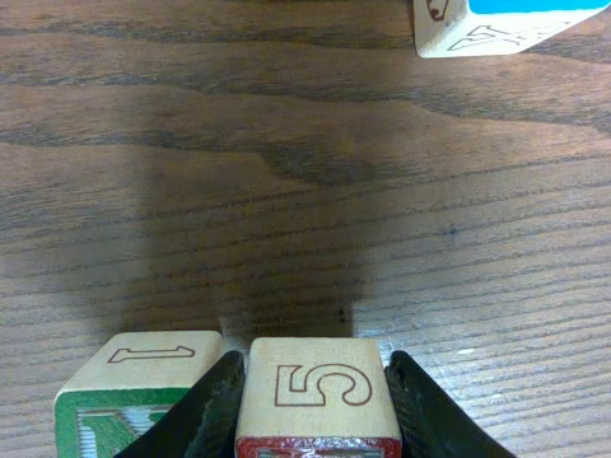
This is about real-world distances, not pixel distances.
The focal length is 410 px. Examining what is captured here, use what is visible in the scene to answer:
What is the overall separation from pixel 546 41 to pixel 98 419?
140 mm

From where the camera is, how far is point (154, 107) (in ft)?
0.342

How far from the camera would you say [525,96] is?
11.0cm

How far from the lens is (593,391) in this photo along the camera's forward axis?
0.405 feet

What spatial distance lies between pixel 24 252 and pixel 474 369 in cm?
12.8

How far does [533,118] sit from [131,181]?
10.8 cm

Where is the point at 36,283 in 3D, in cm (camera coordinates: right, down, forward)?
(-7.0, 1.4, 10.8)

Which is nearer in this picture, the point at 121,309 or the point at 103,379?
the point at 103,379

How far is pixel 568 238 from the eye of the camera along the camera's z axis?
116 mm

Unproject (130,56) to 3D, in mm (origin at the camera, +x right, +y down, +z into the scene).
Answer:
(-43, -43, 102)

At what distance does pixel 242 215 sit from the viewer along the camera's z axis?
4.31 inches

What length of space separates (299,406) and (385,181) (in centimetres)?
6.1

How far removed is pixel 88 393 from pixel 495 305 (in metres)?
0.104

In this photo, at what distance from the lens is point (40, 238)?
10.7 centimetres

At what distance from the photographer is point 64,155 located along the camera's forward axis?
10.4cm

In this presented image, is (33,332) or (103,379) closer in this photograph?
(103,379)

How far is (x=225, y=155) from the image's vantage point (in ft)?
0.351

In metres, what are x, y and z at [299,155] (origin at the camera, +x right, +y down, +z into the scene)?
(-0.001, -0.019, 0.108)

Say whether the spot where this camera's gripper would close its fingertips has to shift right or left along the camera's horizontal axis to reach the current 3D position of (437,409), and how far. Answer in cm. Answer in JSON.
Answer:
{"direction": "right", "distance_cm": 2.1}

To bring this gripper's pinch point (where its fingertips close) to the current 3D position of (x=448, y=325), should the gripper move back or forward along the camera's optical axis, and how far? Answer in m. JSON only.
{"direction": "forward", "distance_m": 0.022}

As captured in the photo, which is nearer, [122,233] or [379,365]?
[379,365]

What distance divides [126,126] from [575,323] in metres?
0.137

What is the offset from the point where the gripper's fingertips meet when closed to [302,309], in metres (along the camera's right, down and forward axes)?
(-0.001, -0.012, 0.019)

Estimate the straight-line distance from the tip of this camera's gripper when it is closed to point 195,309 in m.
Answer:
0.036

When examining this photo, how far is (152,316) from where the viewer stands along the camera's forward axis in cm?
11.1
